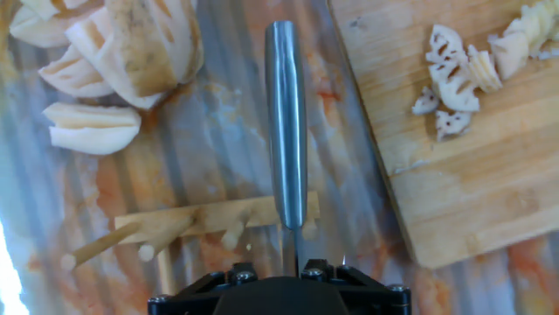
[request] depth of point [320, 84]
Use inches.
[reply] Approximately 12.3 inches.
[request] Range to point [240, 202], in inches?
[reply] Approximately 12.1 inches.
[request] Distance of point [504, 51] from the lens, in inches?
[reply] Approximately 11.1 inches.
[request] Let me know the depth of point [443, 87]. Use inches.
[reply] Approximately 11.1 inches.
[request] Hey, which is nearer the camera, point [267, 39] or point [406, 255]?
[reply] Point [267, 39].
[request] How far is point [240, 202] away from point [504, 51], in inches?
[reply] Approximately 8.7 inches.
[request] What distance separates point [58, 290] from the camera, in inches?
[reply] Approximately 12.7 inches.
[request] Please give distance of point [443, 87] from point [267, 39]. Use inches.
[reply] Approximately 5.4 inches.
